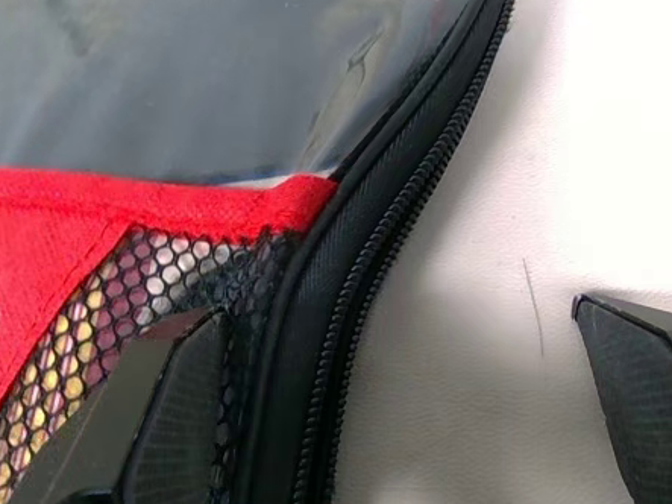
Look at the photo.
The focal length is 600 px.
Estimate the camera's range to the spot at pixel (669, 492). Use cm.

7.4

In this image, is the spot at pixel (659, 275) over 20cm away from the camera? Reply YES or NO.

NO

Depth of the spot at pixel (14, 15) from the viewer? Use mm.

171

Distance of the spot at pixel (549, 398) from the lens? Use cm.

10.2

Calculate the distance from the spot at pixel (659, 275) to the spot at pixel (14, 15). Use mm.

178

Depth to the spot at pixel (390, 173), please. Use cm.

9.8

